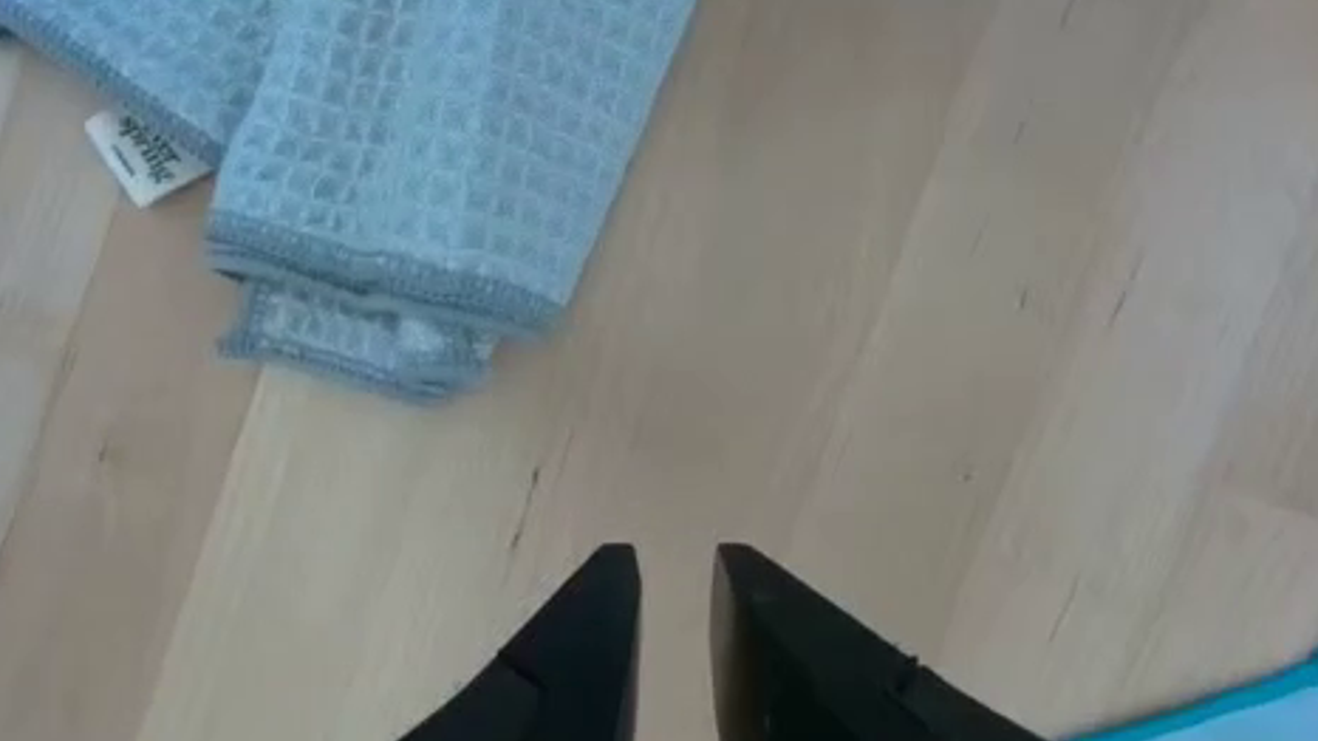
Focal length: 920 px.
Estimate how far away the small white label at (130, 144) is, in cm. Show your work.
Real size ≈ 2.6 cm
Endpoints: (99, 113), (173, 187)
Size in the image = √((173 - 99)² + (187 - 113)²) = 105 px
Distance = focal length · real size / size in the image = 920 · 2.6 / 105 = 22.8 cm
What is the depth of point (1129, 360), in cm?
23.3
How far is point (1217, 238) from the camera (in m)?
0.231
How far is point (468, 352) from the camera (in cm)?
22.5
